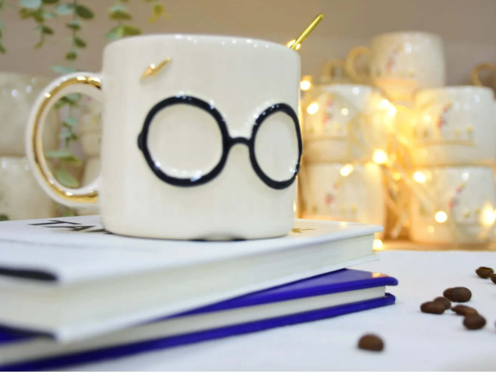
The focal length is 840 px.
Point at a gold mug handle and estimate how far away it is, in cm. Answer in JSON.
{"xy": [37, 137], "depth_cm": 38.2}
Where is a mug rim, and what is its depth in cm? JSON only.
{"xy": [195, 37], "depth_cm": 35.2}
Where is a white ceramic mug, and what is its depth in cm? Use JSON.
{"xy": [187, 137], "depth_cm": 34.9}
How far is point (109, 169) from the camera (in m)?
0.366
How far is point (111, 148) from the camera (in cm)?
36.6
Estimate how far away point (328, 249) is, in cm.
37.2
